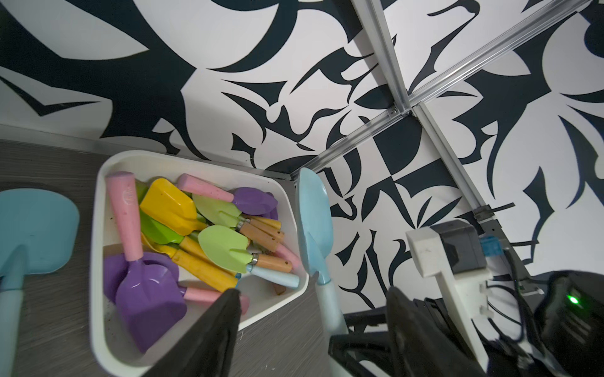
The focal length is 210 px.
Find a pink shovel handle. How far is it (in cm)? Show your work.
Location: (118, 181)
Edges: (119, 171), (130, 261)
Size in pixels = √((130 - 119)² + (261 - 171)²) = 91 px
Real size ≈ 10.3 cm
Depth = focal length × real size / size in pixels = 210 × 10.3 / 91 = 23.8 cm
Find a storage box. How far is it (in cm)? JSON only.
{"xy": [162, 166], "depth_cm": 32.1}
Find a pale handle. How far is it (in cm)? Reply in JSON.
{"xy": [284, 279], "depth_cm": 42.5}
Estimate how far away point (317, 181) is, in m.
0.224
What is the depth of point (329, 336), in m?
0.180
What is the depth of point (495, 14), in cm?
44.3
